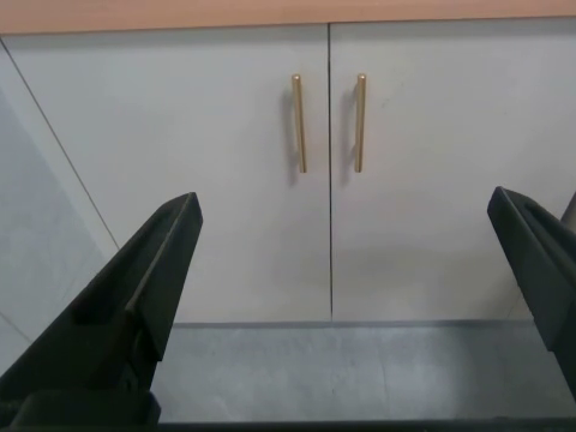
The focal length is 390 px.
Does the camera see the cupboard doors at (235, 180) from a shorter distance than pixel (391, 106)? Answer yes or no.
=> no
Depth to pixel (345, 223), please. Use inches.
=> 25.9 in
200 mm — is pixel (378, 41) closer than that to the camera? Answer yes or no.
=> no
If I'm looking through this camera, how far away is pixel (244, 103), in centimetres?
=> 50.9 cm
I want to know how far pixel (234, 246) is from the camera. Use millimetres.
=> 707 mm
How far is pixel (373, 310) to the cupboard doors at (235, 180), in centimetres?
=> 44.7 cm
